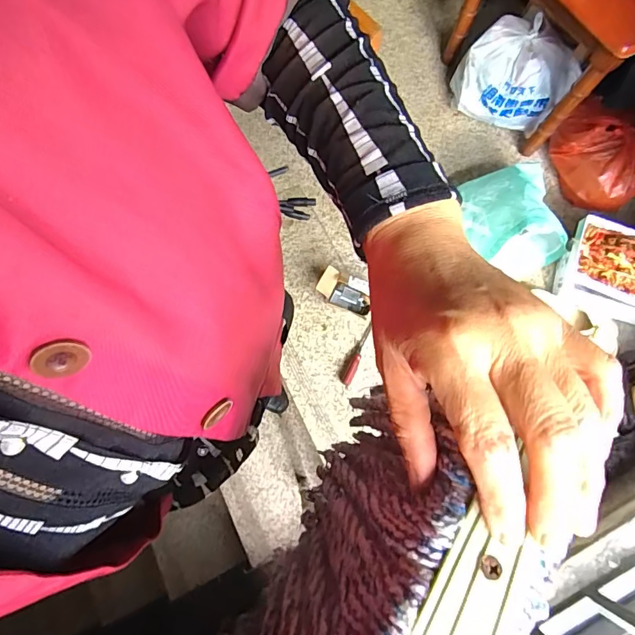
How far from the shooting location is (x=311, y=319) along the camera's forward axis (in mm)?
1143

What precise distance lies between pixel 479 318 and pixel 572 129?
3.845 ft

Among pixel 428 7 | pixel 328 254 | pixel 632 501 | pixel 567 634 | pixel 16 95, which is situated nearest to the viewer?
pixel 16 95

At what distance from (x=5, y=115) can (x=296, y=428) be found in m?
1.139

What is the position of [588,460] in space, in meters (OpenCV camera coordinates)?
(0.105, 0.054, 0.183)

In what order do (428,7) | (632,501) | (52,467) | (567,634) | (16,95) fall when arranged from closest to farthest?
(16,95)
(52,467)
(567,634)
(632,501)
(428,7)

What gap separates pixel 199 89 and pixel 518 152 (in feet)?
4.272

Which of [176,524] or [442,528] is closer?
[442,528]

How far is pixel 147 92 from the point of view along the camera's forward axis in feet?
0.546

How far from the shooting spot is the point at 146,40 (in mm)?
157

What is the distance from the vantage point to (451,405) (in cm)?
17.7

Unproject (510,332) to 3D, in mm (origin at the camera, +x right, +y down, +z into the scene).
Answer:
(76, 5, 180)

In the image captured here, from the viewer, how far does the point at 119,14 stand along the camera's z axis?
146 millimetres

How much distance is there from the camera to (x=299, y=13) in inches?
9.94

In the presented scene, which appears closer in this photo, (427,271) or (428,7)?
(427,271)

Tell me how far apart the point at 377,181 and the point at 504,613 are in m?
0.195

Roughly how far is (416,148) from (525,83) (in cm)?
109.9

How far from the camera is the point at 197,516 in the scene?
1.284 meters

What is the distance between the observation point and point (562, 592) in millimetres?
811

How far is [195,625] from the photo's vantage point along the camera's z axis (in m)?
1.211

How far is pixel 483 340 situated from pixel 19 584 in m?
0.245

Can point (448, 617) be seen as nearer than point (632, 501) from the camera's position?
Yes

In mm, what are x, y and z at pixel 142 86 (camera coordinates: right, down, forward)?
(-69, -91, 164)
